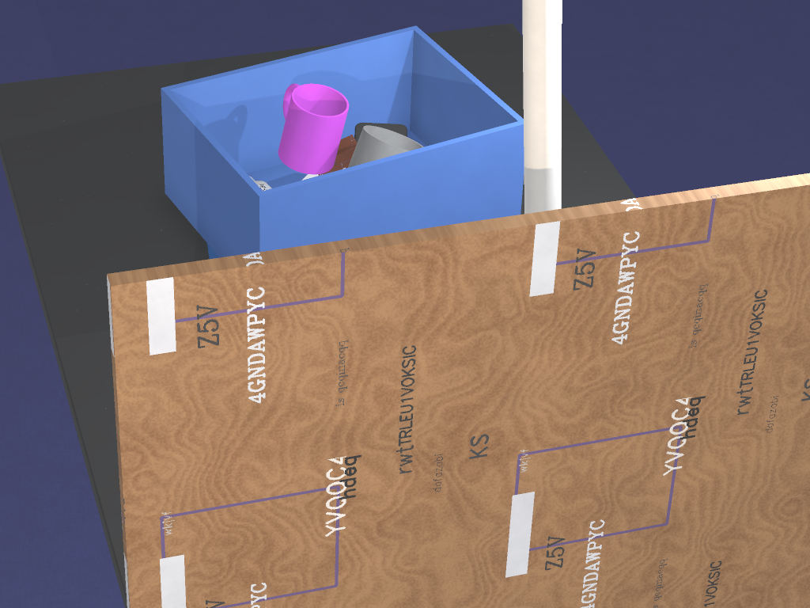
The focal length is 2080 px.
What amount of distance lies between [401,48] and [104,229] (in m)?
0.50

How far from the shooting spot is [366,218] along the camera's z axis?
2.72m

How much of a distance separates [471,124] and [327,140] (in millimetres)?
227

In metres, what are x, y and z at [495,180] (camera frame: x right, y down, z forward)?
(0.122, -0.166, 2.803)

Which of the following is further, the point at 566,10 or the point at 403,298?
the point at 566,10

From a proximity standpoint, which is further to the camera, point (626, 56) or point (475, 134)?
point (626, 56)

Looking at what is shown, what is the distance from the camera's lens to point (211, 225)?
2.79m

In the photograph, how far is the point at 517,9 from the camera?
4.72 metres

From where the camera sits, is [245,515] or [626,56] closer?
[245,515]

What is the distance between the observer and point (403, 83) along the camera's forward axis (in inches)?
118.78

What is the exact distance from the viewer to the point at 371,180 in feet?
8.82

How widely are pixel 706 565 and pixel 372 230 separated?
66.1cm

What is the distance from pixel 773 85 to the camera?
4487 mm

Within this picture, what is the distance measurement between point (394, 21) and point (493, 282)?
8.827 ft

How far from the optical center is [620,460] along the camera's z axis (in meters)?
2.24

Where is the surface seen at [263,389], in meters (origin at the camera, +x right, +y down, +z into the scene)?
(-0.138, 0.083, 2.033)

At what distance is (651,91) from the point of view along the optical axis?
4447 millimetres
